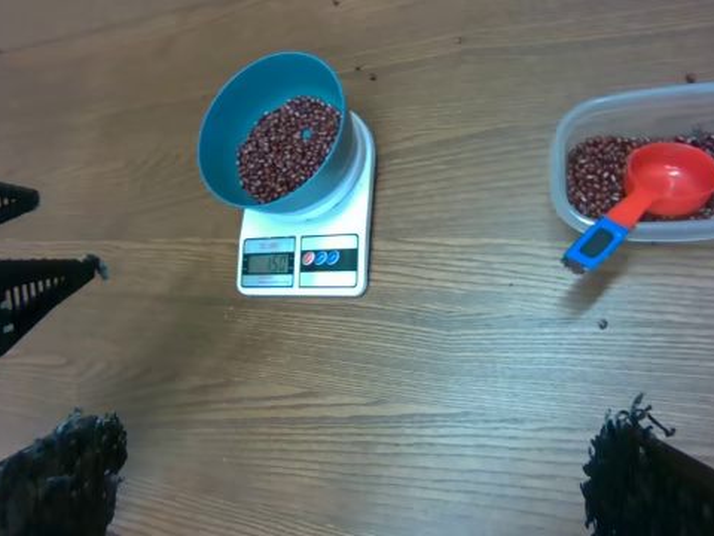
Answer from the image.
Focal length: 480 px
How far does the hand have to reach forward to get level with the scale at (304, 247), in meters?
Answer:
0.407 m from the fingertips.
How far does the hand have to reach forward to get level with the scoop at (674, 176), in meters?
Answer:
0.306 m from the fingertips.
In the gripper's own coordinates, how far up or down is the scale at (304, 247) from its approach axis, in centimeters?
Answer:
Go 12.6 cm down.
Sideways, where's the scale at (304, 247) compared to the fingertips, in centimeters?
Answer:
Looks like 6.4 cm left.
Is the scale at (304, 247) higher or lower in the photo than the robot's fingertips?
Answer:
The scale at (304, 247) is higher in the photo.
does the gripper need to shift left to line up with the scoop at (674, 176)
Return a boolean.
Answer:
False
